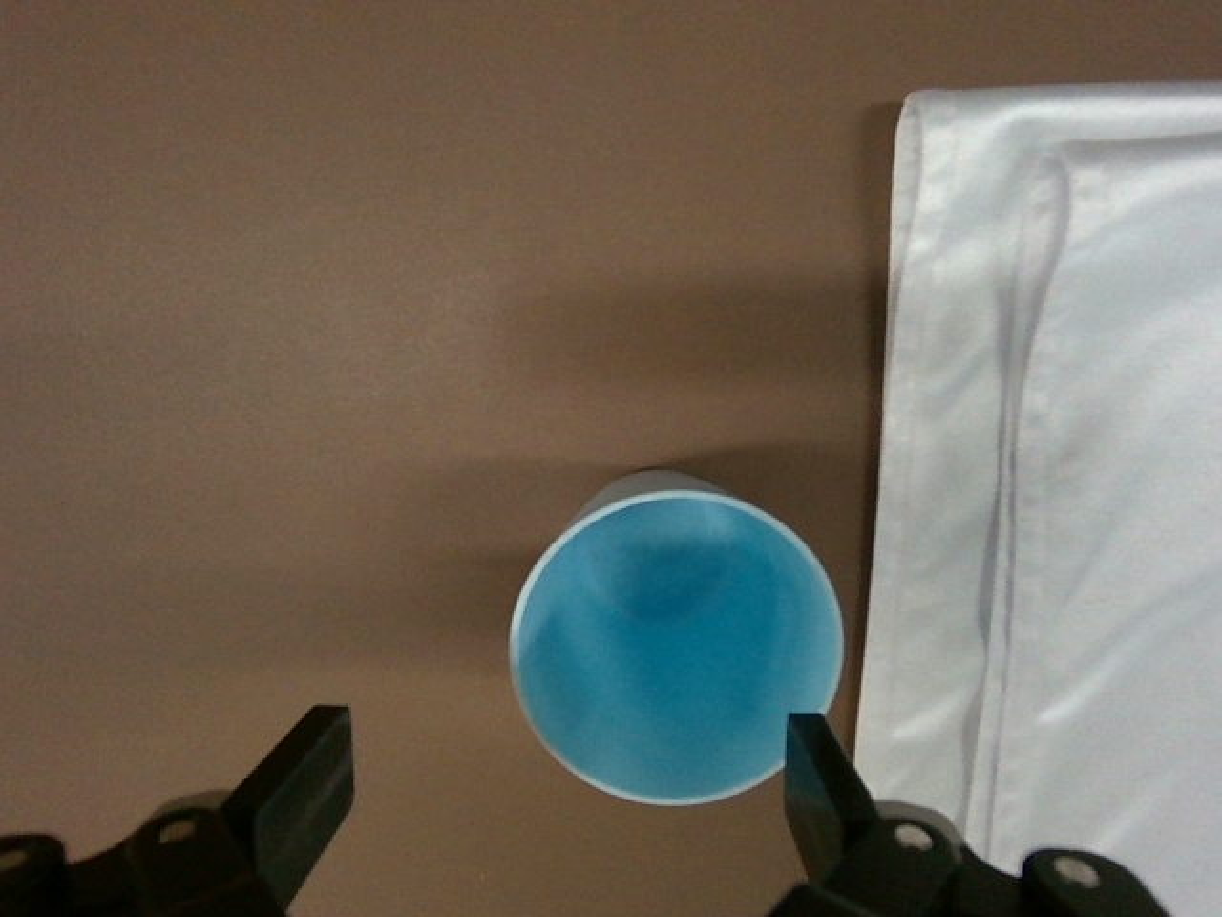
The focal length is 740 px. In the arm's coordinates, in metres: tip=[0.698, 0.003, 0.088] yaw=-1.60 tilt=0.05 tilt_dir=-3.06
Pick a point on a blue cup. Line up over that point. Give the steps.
Blue cup: pixel (680, 646)
Spot straight below the gripper: (579, 665)
Error right in the image ~ 0.031 m
Error up in the image ~ -0.007 m (measured parallel to the ground, though from here the point appears above the landing spot)
Image right, in the arm's axes = (cos(yaw), sin(yaw)) = (cos(-1.60), sin(-1.60)) = (-0.029, -1.000)
Image up, in the arm's axes = (-sin(yaw), cos(yaw)) = (1.000, -0.029)
Move = error right * image right + error up * image up = 0.031 * (-0.029, -1.000) + (-0.007) * (1.000, -0.029) = (-0.008, -0.031) m
New position = tip + move = (0.698, 0.003) + (-0.008, -0.031) = (0.690, -0.028) m
Distance to move = sqrt((-0.008)**2 + (-0.031)**2) = 0.032 m
Already lined up (within 0.02 m)? 0.032 >= 0.02, so no
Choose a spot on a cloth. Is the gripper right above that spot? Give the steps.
Cloth: pixel (1070, 497)
Spot straight below the gripper: (579, 665)
Error right in the image ~ 0.162 m
Error up in the image ~ 0.038 m
Image right, in the arm's axes = (cos(yaw), sin(yaw)) = (cos(-1.60), sin(-1.60)) = (-0.029, -1.000)
Image up, in the arm's axes = (-sin(yaw), cos(yaw)) = (1.000, -0.029)
Move = error right * image right + error up * image up = 0.162 * (-0.029, -1.000) + 0.038 * (1.000, -0.029) = (0.033, -0.163) m
New position = tip + move = (0.698, 0.003) + (0.033, -0.163) = (0.731, -0.160) m
Distance to move = sqrt(0.033**2 + (-0.163)**2) = 0.166 m
Lined up (within 0.02 m)? 0.166 >= 0.02, so no
